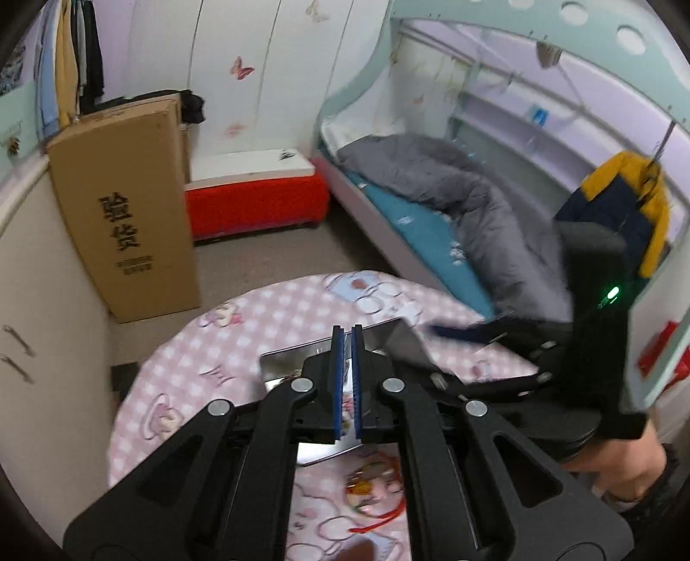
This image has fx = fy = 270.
- What's the spatial distance between pixel (163, 130) and pixel (147, 263), in cm? Just the number.
= 48.2
- Estimate the distance between the camera and pixel (319, 70). I need it in cm. Just the number.
= 117.2
- Range to pixel (340, 218), in cm? Just the number.
= 171.4
- Find the distance between pixel (147, 263) and the camera. I need it in cm. Just the number.
= 76.0
